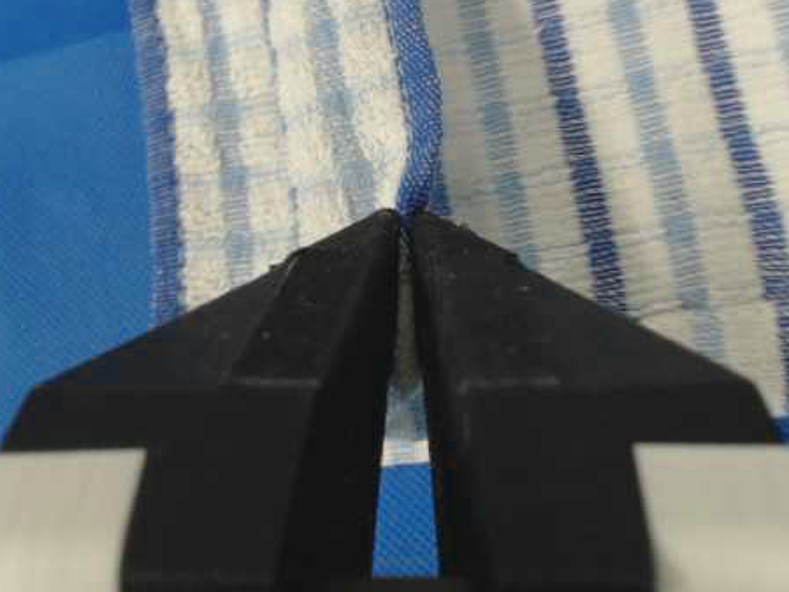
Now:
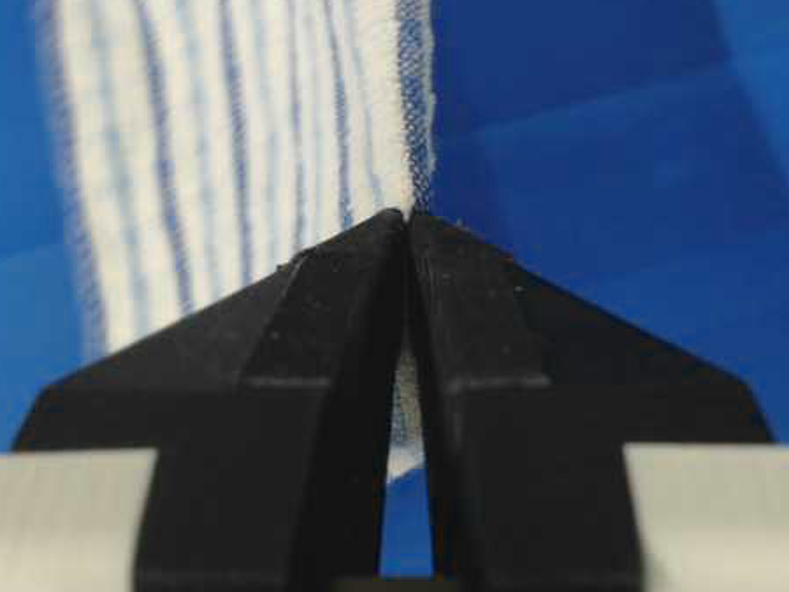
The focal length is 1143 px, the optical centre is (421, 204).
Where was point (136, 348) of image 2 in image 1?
on the gripper
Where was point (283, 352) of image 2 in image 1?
on the gripper
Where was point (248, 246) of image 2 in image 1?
out of view
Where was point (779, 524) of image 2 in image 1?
on the gripper
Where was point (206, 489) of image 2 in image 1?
on the gripper
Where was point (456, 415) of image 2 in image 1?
on the gripper
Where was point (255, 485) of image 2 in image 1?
on the gripper
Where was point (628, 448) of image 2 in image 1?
on the gripper
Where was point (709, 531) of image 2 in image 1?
on the gripper
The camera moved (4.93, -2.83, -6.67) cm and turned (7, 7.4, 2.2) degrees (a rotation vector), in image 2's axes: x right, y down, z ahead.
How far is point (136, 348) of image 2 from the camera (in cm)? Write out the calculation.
In image 1: it moves with the camera, so can't triangulate
Depth by eye: about 9.4 cm
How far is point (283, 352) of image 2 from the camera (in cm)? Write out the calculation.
In image 1: it moves with the camera, so can't triangulate
Depth by eye: about 9.5 cm
